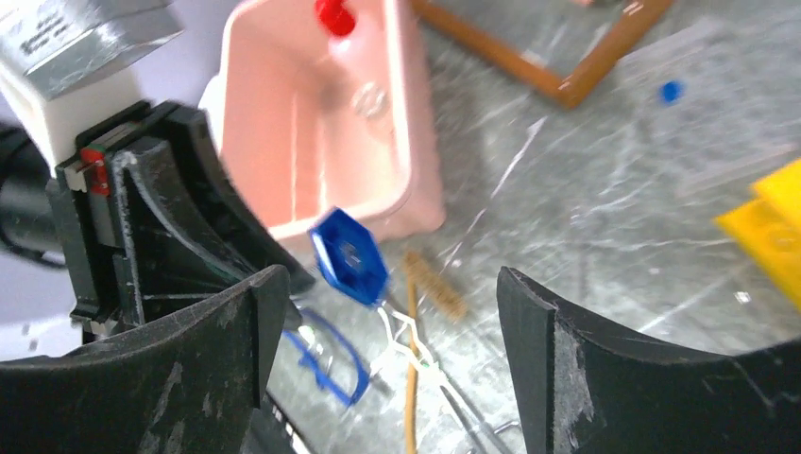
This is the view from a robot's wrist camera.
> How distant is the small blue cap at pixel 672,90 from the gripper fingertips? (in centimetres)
27.5cm
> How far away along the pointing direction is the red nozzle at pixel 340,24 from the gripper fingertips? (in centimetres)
33.1cm
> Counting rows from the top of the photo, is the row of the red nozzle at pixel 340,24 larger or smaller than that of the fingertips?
smaller
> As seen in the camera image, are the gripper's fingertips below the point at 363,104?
yes
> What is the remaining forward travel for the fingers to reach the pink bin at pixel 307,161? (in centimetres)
31.9cm
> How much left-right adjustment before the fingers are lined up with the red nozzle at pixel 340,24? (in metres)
left by 0.062m
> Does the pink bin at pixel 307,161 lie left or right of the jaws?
left
